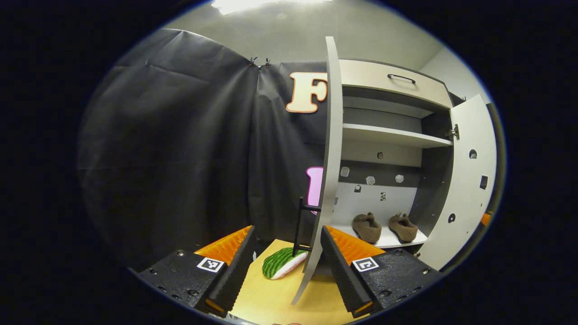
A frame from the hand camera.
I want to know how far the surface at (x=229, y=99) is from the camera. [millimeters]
580 mm.
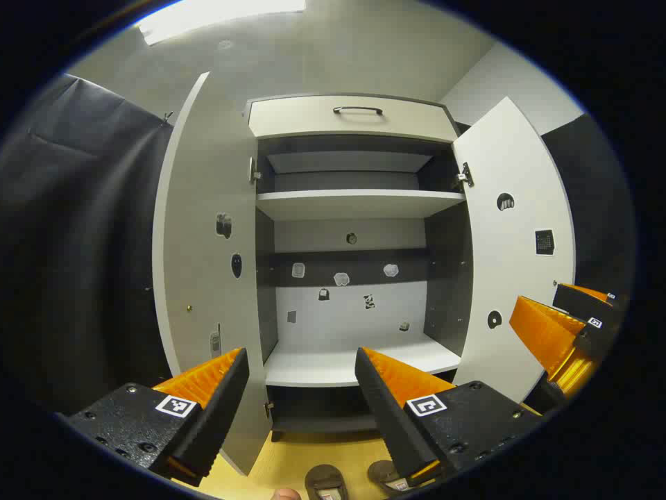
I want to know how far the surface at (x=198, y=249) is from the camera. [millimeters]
209 mm.
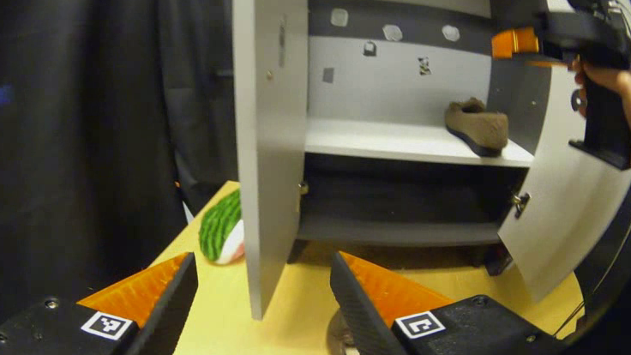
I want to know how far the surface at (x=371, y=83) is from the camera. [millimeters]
592 mm.
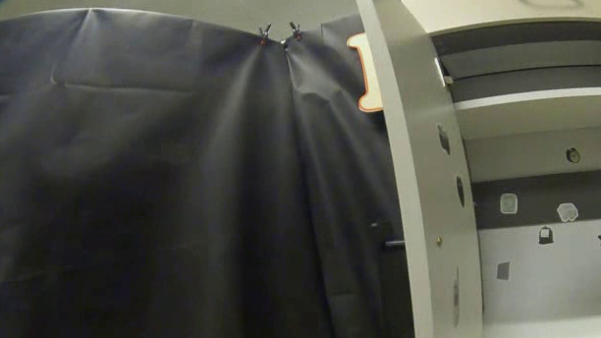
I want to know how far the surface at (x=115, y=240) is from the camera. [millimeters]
466 mm.
